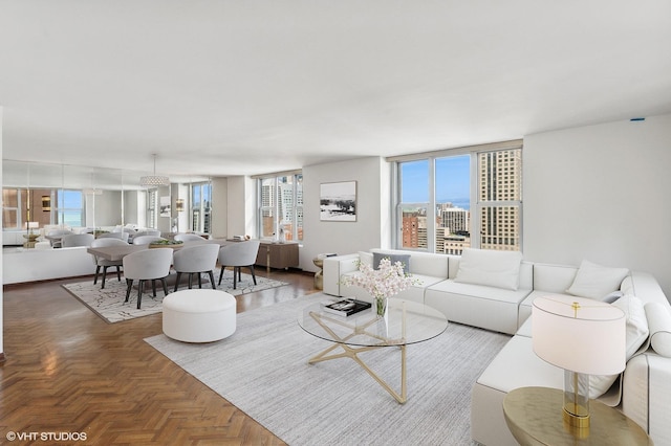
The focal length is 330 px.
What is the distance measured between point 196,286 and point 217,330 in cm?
280

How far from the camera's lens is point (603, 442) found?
1308 millimetres

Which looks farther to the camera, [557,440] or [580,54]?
[580,54]

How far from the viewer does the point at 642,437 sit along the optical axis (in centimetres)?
132

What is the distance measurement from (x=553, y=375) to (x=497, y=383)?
401mm

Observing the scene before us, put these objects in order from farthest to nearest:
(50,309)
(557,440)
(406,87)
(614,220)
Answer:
(50,309) > (614,220) > (406,87) > (557,440)

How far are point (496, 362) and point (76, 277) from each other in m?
8.02

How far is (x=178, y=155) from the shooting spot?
611 cm

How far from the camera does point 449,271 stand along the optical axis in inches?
189

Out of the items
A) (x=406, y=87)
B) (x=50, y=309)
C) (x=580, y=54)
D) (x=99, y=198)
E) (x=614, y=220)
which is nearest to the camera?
(x=580, y=54)

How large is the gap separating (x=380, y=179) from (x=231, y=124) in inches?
120

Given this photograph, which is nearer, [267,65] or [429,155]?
[267,65]

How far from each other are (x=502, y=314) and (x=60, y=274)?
320 inches

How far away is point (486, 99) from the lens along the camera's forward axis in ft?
10.3

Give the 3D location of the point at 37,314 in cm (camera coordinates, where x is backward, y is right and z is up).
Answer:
(-437, -399, -123)

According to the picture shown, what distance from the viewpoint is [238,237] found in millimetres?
8359

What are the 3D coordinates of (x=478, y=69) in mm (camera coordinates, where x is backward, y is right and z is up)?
(-2484, 1089, 1169)

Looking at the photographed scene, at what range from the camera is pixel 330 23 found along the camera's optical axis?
1.87 m

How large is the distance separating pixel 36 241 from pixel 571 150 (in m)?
9.44

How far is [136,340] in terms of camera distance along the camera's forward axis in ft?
11.5

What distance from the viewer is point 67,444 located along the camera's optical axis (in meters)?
1.94

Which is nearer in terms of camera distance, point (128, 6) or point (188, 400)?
point (128, 6)

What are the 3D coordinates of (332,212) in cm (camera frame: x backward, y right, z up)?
(-693, -6, 23)
